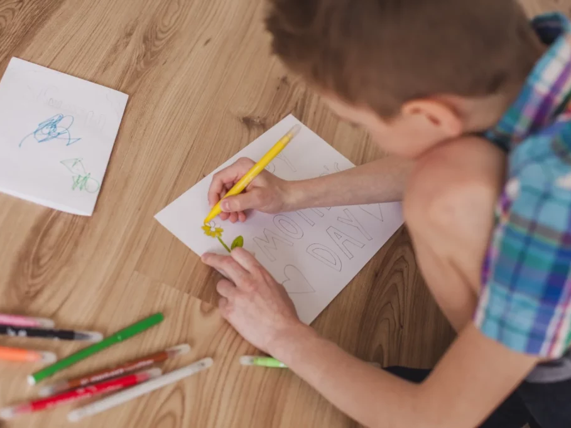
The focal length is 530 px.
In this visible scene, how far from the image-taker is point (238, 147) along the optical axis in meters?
0.75

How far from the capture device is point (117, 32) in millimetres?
801

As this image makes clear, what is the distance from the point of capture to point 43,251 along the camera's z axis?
2.00 feet

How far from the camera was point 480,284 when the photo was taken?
0.47 meters

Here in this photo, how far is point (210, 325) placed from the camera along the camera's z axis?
0.61 m

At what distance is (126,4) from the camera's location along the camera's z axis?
839 millimetres

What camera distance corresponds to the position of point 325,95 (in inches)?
19.9

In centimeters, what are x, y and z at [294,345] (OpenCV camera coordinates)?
(1, 14, 58)

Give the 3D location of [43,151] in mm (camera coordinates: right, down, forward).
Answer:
(-303, -78, 670)

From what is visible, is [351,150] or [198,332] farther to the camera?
[351,150]

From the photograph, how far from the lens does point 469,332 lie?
479mm

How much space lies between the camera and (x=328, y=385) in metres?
0.56

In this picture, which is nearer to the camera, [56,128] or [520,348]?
[520,348]

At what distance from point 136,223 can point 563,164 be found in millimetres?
467

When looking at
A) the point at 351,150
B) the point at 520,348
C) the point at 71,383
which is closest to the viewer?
the point at 520,348

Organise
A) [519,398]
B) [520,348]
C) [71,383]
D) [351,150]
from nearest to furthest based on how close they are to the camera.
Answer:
[520,348], [71,383], [519,398], [351,150]

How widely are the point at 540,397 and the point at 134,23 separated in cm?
74

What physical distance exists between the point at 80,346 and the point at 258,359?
0.19 m

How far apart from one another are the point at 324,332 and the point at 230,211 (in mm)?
188

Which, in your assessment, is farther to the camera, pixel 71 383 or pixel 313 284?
pixel 313 284

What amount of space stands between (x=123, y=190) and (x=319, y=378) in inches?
13.1

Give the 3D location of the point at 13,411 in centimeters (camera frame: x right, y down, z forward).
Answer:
(-26, 19, 51)

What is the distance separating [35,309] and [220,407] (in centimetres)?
22
